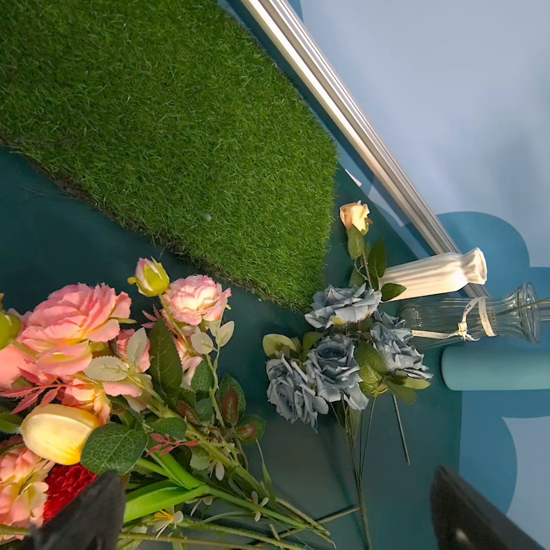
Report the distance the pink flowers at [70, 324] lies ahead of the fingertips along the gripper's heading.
4.0 in in the pointing direction.
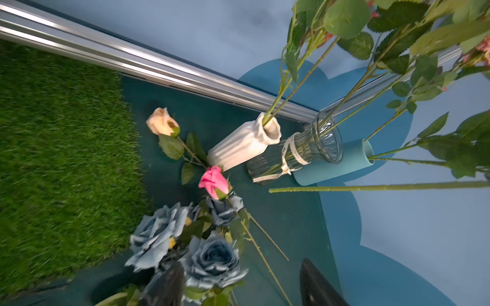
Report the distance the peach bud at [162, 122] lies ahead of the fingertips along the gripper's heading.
9.5 in in the pointing direction.
